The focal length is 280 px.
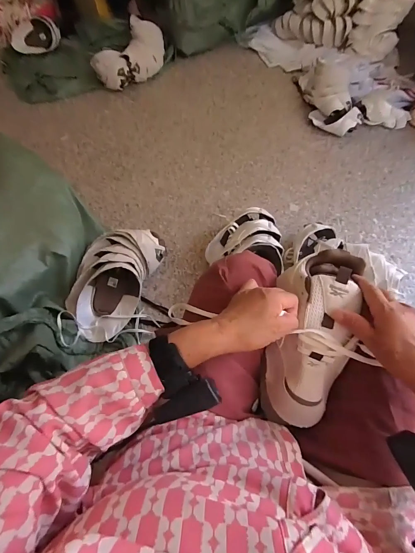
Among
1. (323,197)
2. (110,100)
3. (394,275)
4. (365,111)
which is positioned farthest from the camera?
(110,100)

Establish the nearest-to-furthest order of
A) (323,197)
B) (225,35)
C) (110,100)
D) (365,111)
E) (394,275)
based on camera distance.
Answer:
(394,275), (323,197), (365,111), (110,100), (225,35)

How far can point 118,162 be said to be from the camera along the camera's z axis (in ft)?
3.65

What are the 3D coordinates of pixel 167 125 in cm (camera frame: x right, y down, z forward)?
(-17.0, -64.5, 121.1)

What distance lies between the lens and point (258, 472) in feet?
0.92

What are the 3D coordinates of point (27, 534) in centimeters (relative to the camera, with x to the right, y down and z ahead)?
(-11.7, 16.8, 18.5)

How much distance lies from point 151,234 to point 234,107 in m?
0.79

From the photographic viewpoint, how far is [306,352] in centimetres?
37.5

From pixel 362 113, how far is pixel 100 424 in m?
1.40

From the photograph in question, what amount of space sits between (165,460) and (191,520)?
0.09m

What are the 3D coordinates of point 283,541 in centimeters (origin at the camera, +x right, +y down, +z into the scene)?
(5.4, 18.9, 20.3)

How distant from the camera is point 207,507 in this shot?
8.79 inches

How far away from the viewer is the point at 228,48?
4.760 ft

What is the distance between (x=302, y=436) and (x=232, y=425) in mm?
105

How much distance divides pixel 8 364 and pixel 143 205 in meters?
0.64

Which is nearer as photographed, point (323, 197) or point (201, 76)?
point (323, 197)

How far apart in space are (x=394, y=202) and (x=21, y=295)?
4.081ft

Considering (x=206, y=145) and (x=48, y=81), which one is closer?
(x=206, y=145)

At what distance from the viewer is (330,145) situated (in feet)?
3.83

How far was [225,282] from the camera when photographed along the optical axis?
0.41 meters

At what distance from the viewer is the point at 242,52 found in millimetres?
1433

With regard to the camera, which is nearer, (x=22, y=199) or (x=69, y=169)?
(x=22, y=199)

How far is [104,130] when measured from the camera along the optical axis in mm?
1189
